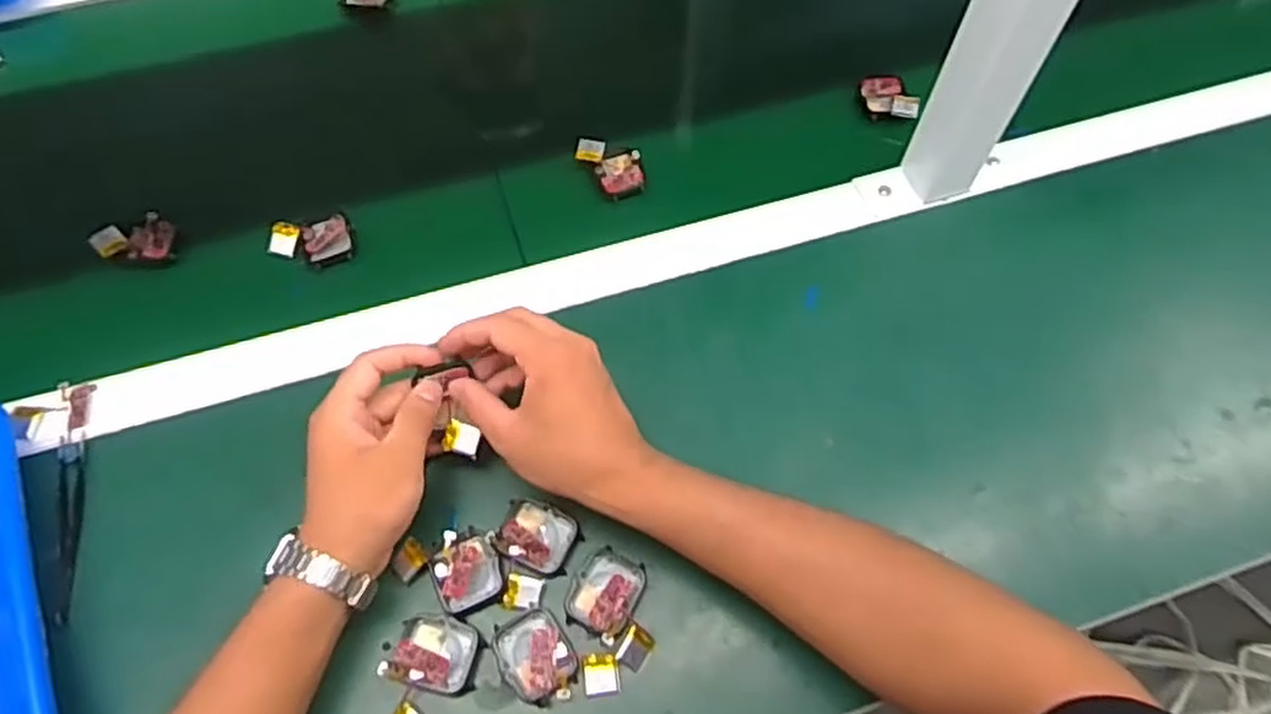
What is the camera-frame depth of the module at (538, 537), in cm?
47.3
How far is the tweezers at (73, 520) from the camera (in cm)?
48.4
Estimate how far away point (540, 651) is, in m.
0.438
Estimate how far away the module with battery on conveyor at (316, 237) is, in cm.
58.0
